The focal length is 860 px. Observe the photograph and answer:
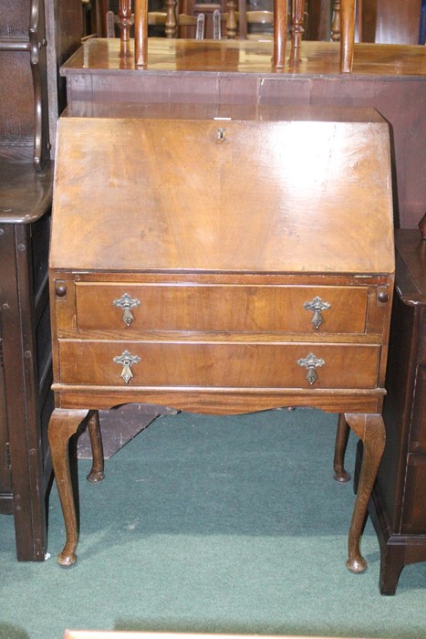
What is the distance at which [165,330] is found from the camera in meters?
2.27

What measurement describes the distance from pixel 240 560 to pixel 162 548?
0.80 feet

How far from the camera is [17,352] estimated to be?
2.37m

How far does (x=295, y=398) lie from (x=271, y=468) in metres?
0.84

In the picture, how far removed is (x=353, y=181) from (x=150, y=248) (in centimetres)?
56

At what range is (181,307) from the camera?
224cm

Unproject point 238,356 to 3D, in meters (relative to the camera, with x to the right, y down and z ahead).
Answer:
(0.07, 0.10, 2.29)

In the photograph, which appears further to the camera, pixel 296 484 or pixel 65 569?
pixel 296 484

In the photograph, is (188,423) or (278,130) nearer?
(278,130)

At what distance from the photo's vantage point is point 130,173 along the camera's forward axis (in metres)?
2.25

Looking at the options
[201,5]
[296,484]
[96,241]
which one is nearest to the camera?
[96,241]

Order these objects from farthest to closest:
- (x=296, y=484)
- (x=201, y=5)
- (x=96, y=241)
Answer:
(x=201, y=5) > (x=296, y=484) > (x=96, y=241)

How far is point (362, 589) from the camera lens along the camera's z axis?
2.50 metres

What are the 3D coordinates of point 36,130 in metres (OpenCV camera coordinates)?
(-0.54, -0.58, 2.63)

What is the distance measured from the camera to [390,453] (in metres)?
2.50

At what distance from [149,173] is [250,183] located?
0.87 ft

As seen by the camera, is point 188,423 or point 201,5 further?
point 201,5

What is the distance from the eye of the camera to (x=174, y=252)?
86.6 inches

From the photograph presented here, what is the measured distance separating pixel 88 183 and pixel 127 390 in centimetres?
56

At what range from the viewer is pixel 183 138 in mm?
2260

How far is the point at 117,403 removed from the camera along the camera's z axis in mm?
2346

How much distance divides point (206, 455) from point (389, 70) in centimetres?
149

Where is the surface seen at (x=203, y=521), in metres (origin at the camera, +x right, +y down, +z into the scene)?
(-0.03, 0.65, 2.79)
